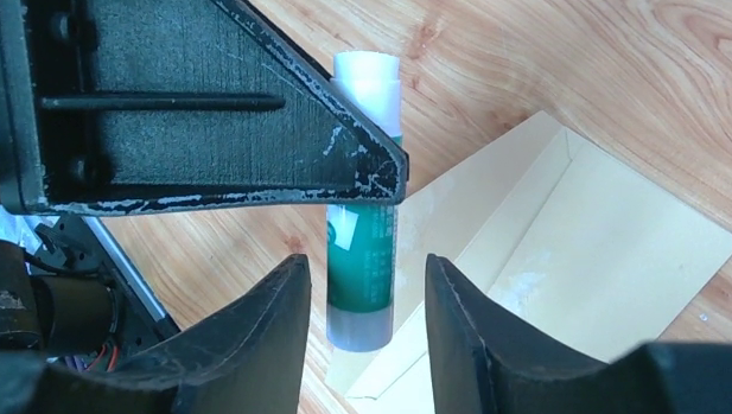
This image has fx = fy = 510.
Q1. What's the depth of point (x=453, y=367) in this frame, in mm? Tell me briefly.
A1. In camera coordinates, point (x=453, y=367) has a depth of 87mm.

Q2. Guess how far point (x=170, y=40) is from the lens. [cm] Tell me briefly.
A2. Relative to the camera, point (x=170, y=40) sits at a depth of 11.3cm.

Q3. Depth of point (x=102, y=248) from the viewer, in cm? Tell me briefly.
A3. The estimated depth of point (x=102, y=248) from the camera is 43.5cm.

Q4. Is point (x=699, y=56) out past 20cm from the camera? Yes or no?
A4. Yes.

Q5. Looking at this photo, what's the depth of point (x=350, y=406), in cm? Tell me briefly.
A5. Looking through the camera, point (x=350, y=406) is about 33.1cm away.

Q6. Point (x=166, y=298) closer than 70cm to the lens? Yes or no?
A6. Yes.

